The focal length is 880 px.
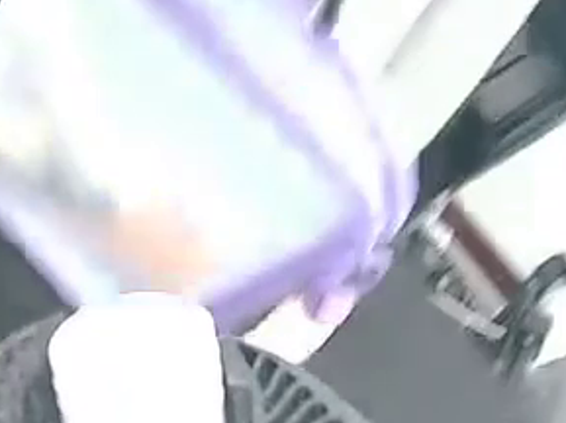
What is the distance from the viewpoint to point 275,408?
0.12 meters

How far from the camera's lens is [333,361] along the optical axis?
43.9cm

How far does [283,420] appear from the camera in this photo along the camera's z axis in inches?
4.49

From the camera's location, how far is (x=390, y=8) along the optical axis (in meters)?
0.60

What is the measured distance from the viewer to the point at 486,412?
49.5 centimetres

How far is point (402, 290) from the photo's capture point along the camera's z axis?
497mm
